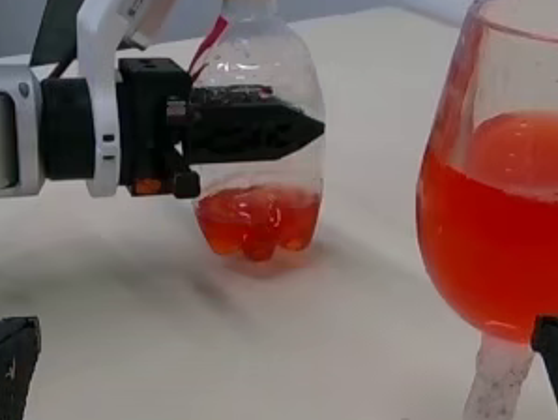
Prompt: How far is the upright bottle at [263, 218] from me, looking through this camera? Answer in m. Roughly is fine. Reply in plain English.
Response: Measured from the camera, the upright bottle at [263, 218] is 0.38 m away.

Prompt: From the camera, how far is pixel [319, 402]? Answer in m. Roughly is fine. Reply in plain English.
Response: Measured from the camera, pixel [319, 402] is 0.31 m away.

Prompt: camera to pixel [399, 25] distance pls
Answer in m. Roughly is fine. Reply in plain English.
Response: Pixel [399, 25] is at a depth of 0.85 m.

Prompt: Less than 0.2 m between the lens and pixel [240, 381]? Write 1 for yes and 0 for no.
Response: 0

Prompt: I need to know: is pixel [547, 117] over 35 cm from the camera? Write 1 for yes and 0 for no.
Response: 0

